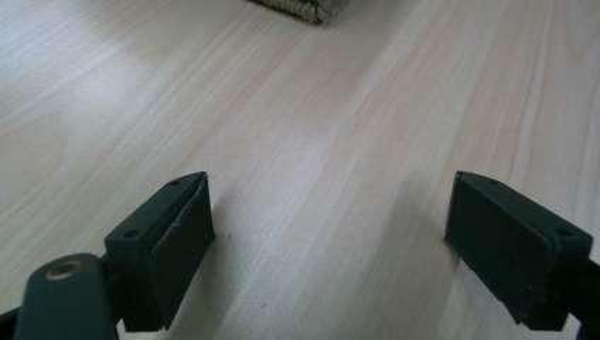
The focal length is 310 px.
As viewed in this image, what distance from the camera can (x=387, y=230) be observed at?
0.10 m

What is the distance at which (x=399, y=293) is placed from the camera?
0.10 m

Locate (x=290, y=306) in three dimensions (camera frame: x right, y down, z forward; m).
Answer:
(-0.003, 0.042, 0.093)

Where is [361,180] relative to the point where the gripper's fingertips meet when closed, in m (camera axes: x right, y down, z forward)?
(0.013, -0.004, 0.001)

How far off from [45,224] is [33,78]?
0.07 metres

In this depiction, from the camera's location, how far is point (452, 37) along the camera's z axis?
153 millimetres

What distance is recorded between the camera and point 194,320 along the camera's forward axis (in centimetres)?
9.1

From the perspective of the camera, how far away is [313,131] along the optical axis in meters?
0.12

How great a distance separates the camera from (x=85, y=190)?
111 mm

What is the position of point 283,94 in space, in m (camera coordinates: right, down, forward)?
(-0.007, -0.033, 0.134)

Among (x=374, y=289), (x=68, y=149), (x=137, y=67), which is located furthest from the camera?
(x=137, y=67)

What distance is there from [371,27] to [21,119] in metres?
0.16

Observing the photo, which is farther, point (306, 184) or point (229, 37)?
point (229, 37)

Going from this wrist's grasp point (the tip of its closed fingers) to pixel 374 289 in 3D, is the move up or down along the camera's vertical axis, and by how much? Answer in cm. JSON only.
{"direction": "down", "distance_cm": 3.0}

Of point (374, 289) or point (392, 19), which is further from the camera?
point (392, 19)

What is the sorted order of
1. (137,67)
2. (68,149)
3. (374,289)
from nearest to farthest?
(374,289) → (68,149) → (137,67)

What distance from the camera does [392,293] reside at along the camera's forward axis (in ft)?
0.31

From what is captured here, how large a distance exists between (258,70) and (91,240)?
0.09 metres

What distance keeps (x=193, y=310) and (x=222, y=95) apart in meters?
0.09

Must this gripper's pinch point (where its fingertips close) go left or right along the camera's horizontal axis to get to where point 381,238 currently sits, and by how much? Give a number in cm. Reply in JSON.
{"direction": "right", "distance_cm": 1.8}

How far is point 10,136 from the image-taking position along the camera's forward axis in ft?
0.40

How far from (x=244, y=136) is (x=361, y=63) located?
66 millimetres

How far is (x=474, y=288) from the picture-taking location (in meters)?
0.10

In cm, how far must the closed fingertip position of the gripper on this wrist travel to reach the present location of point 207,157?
4.7

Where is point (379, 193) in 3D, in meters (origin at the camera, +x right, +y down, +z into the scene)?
(0.029, 0.008, 0.112)

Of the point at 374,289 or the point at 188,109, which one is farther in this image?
the point at 188,109

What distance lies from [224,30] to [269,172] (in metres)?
0.08
